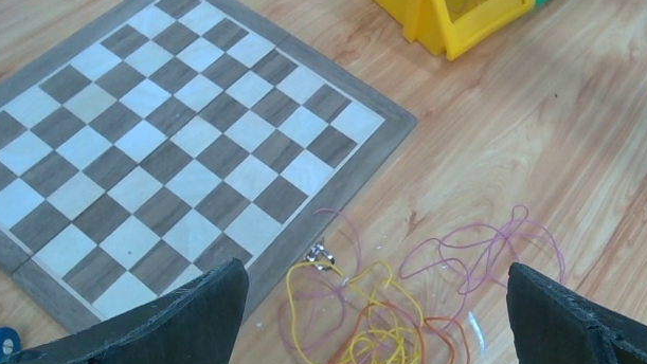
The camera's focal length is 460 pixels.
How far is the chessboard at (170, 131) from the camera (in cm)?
36.6
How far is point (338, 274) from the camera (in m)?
0.353
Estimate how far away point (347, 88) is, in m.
0.395
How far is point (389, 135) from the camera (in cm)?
37.9
